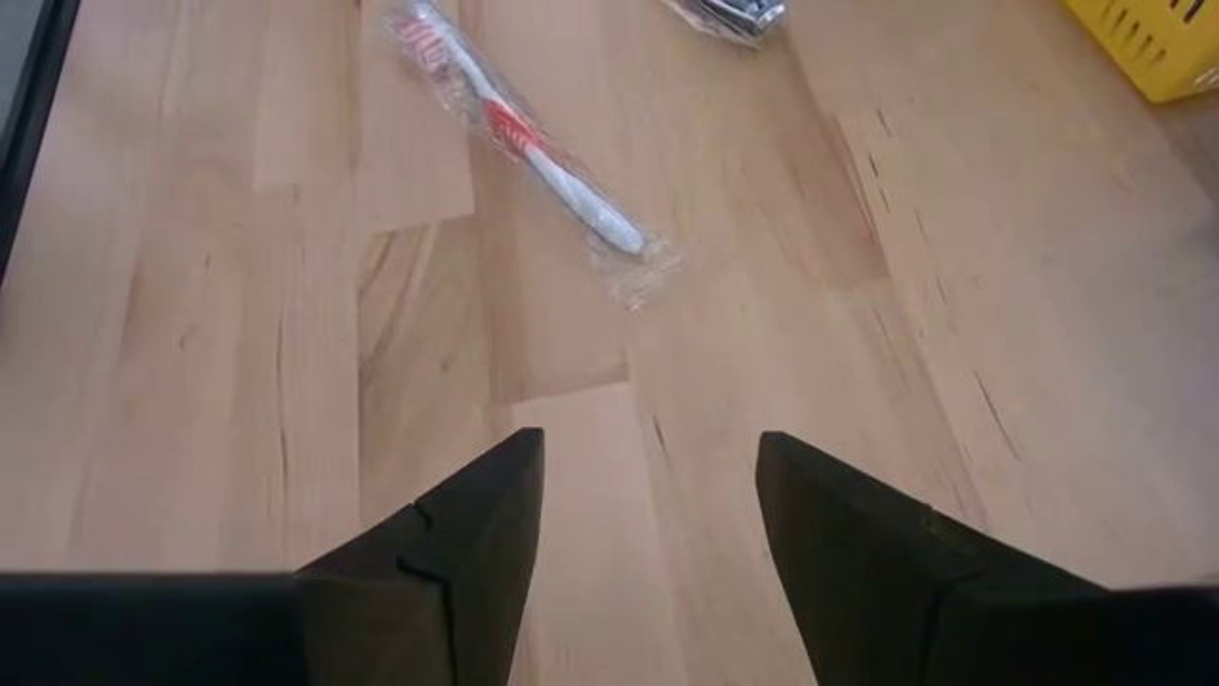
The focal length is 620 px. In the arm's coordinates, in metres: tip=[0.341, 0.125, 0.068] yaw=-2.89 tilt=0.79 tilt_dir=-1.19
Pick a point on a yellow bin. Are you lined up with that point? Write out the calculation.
Yellow bin: at (1157, 35)
Spot straight below the gripper: (675, 524)
Gap right in the picture ≈ 0.171 m
Gap up in the picture ≈ 0.155 m
Picture right, in the arm's axes = (cos(yaw), sin(yaw)) = (cos(-2.89), sin(-2.89)) = (-0.969, -0.249)
Picture up, in the arm's axes = (-sin(yaw), cos(yaw)) = (0.249, -0.969)
Move = gap right × picture right + gap up × picture up = 0.171 × (-0.969, -0.249) + 0.155 × (0.249, -0.969) = (-0.127, -0.193) m
New position = tip + move = (0.341, 0.125) + (-0.127, -0.193) = (0.214, -0.068) m
Length of the move = √((-0.127)² + (-0.193)²) = 0.231 m
Lined up (within 0.02 m)? 0.231 ≥ 0.02, so no
